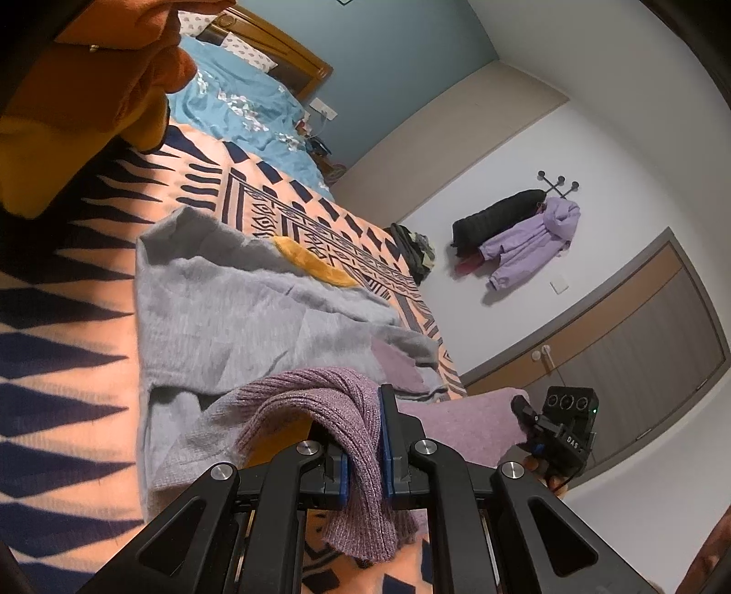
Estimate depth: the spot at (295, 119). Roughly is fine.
1353 millimeters

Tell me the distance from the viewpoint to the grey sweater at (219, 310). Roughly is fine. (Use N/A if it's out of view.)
227 millimeters

